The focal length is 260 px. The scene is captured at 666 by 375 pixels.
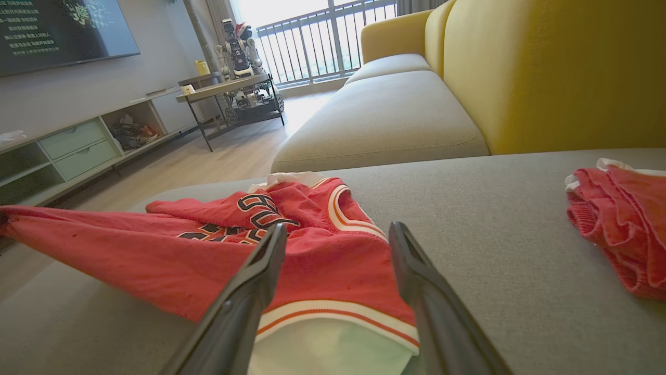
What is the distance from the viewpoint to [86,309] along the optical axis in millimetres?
289

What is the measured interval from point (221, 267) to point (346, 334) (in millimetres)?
113

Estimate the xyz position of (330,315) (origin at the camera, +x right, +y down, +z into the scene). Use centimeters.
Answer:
(-0.2, 9.3, 18.8)

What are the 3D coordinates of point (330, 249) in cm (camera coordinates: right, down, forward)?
(-0.3, 5.4, 22.5)

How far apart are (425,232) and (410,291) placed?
208mm

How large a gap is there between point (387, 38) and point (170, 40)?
241.2 centimetres

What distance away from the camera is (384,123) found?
714 millimetres

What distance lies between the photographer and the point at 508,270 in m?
0.220

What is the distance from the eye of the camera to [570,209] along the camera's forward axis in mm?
249

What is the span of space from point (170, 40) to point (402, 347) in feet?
12.246

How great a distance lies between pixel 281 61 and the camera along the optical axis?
382.4cm

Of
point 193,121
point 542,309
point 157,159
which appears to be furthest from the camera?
point 193,121

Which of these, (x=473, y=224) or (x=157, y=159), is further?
(x=157, y=159)

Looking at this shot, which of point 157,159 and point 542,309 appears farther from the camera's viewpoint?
point 157,159

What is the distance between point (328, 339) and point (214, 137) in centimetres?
235.6

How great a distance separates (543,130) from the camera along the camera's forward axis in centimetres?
49.3

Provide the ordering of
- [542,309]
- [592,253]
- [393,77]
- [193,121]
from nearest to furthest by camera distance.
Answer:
[542,309] < [592,253] < [393,77] < [193,121]

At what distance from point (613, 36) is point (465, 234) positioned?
43.9 cm

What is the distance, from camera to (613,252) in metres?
0.194

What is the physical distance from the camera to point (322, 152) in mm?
694

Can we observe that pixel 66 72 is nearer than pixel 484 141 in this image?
No

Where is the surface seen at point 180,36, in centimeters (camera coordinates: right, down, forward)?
(-181.0, -179.9, 300.2)

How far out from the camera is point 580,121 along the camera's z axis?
45.9 centimetres
